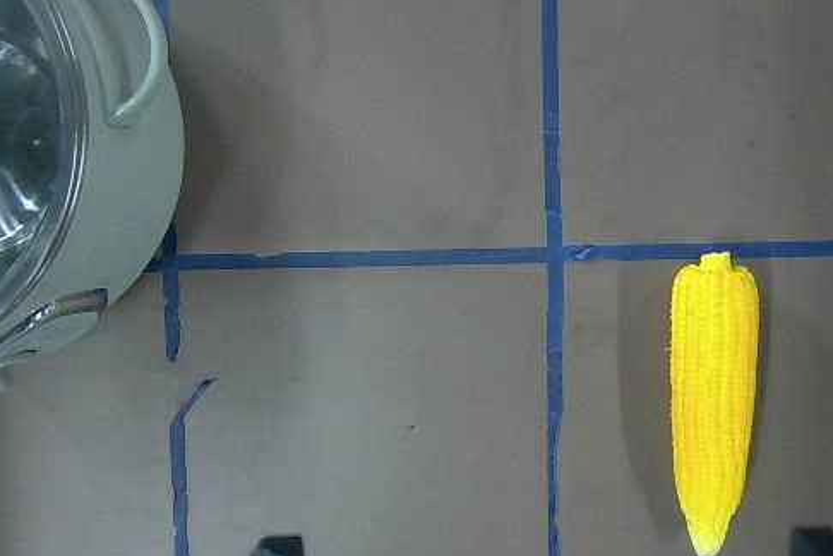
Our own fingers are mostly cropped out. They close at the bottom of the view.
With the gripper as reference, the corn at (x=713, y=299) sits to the right.
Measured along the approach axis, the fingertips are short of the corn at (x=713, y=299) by 30.2 centimeters.
